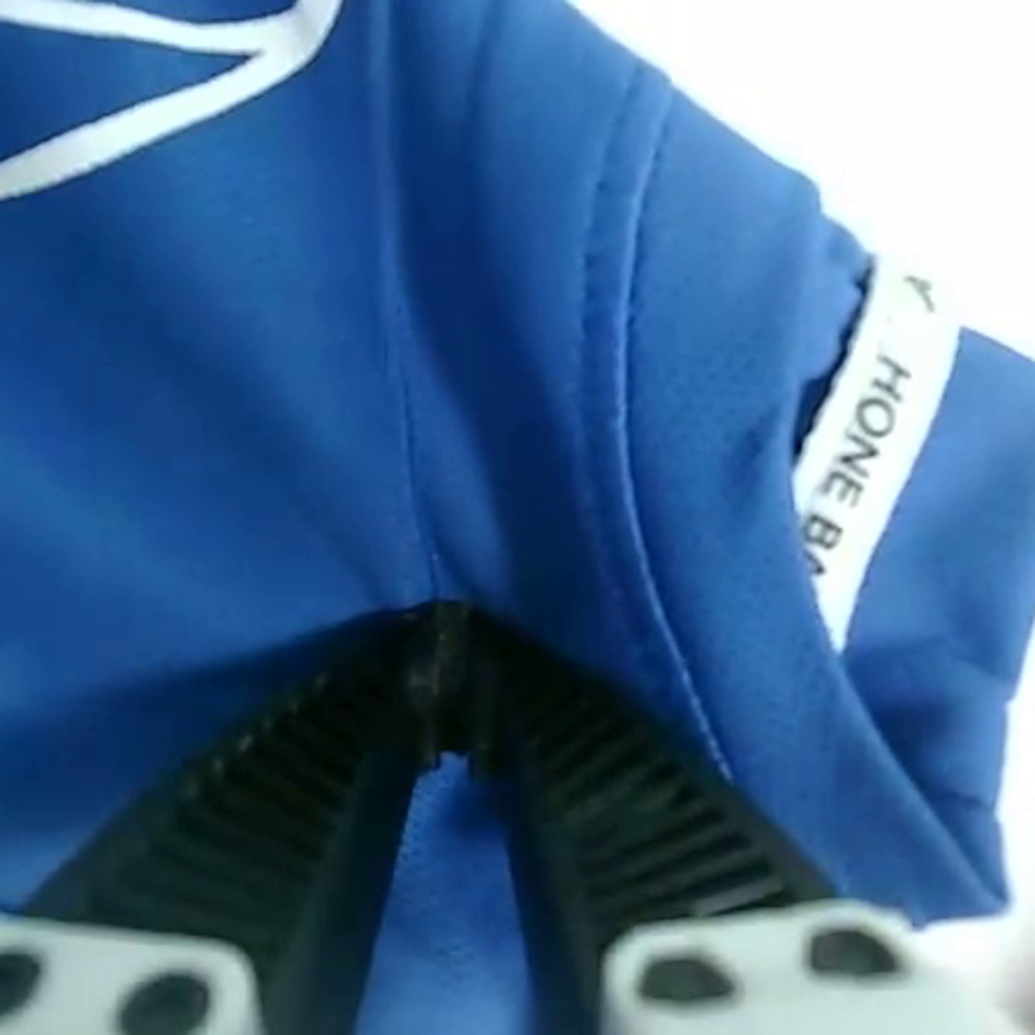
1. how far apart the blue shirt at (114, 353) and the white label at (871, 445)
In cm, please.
Best guess: 8.3 cm.
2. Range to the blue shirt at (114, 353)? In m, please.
About 0.115 m.
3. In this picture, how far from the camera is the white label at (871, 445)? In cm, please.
Close to 11.4 cm.
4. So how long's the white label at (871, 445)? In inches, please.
close to 1.3 in
